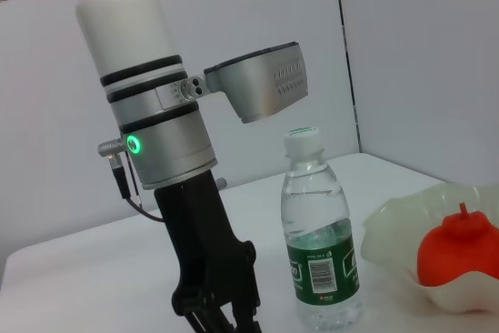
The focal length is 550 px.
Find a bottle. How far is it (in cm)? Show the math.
Location: (314, 204)
Edges: (302, 128), (332, 328)
Span in the image = √((332 - 302)² + (328 - 128)²) = 202 px
Physical span ≈ 18.1 cm
Depth = focal length · physical span / span in the image = 550 · 18.1 / 202 = 49.3 cm
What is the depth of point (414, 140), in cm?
84.7
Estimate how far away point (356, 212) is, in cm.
74.6
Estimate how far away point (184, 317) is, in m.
0.556
